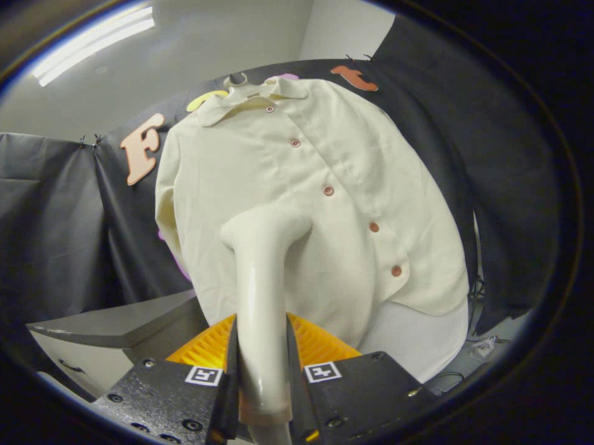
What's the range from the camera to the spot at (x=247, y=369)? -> 82 millimetres
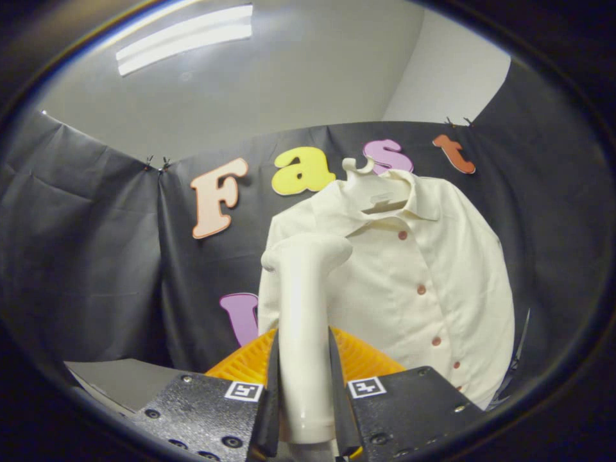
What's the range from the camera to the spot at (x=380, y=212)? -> 335 millimetres
